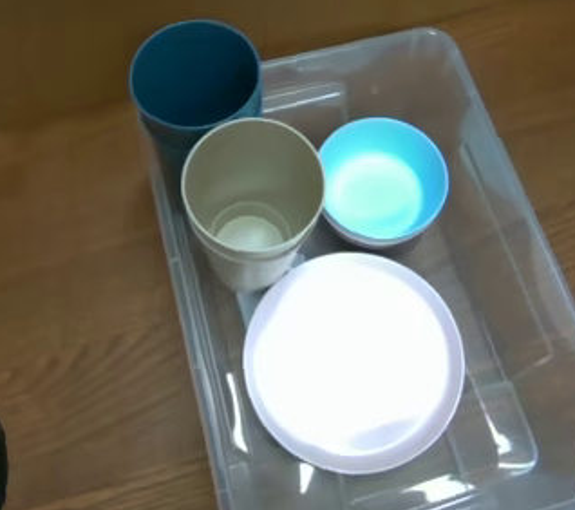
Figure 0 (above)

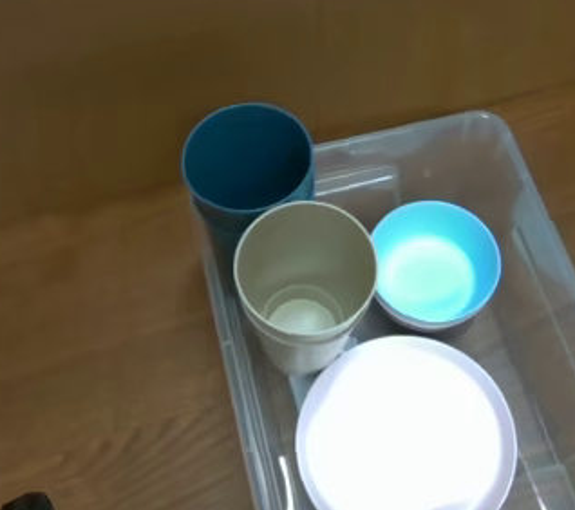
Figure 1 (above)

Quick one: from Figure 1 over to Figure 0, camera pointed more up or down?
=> down
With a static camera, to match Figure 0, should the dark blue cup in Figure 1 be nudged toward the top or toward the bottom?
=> toward the top
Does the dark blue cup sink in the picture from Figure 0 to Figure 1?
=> yes
